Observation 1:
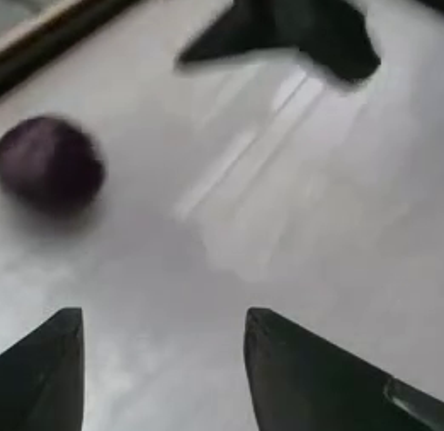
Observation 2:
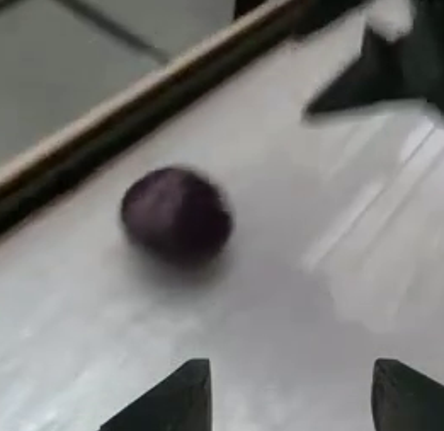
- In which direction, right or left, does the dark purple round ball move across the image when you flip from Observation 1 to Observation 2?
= right
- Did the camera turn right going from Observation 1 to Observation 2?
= no
